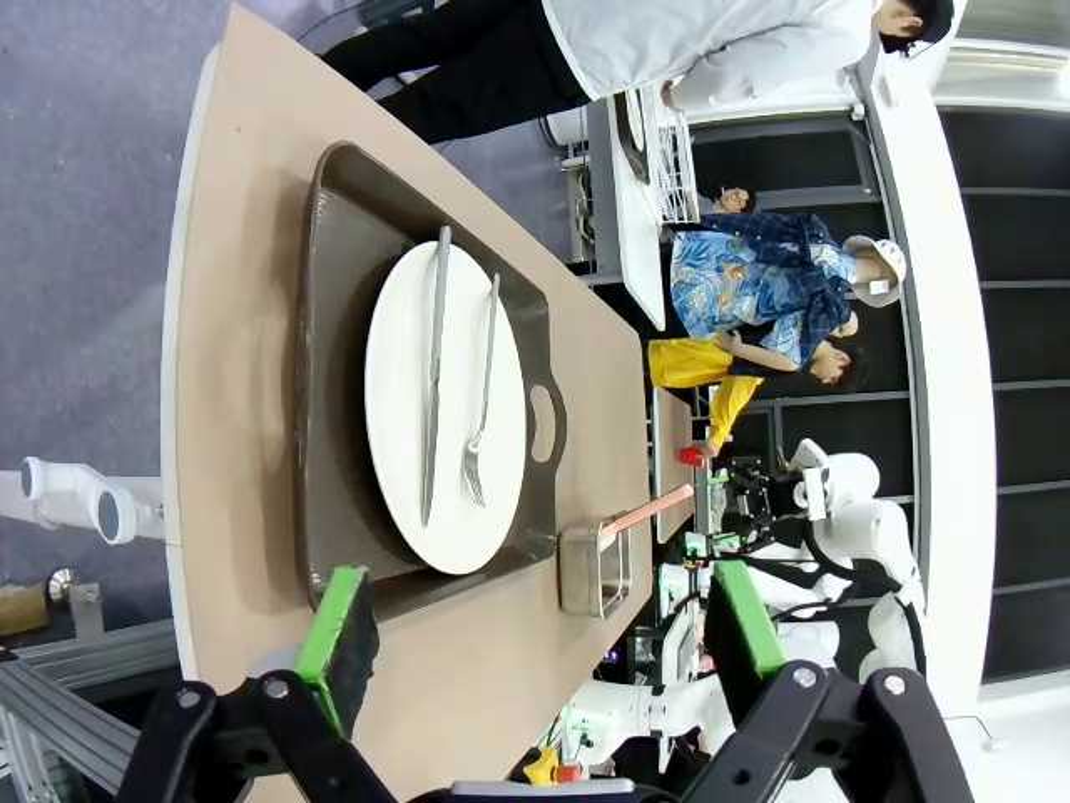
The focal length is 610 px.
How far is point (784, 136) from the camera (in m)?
4.507
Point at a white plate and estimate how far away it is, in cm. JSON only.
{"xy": [462, 536], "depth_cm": 46.4}
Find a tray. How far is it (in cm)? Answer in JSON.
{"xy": [365, 216], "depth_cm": 39.6}
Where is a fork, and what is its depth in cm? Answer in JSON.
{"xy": [470, 460], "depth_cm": 49.3}
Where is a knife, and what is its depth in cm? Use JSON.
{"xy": [443, 235], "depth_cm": 44.0}
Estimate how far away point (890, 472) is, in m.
4.056
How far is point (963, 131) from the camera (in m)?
3.725
